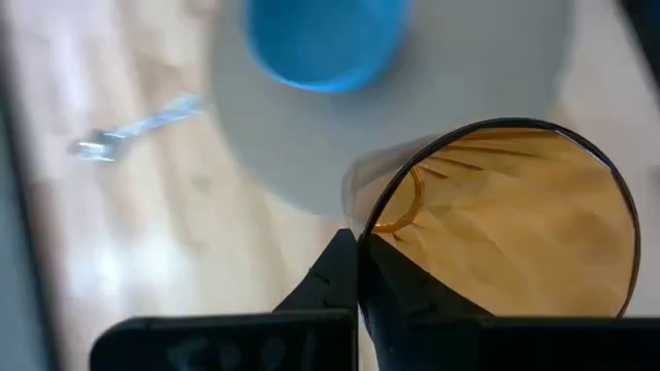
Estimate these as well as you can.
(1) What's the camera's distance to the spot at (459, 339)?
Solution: I'd estimate 42 millimeters.
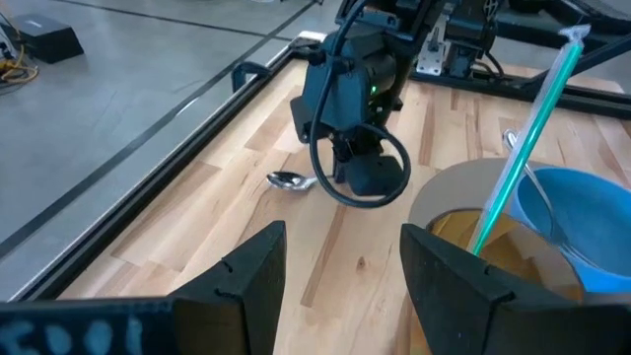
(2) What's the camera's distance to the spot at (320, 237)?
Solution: I'd estimate 384 millimeters.
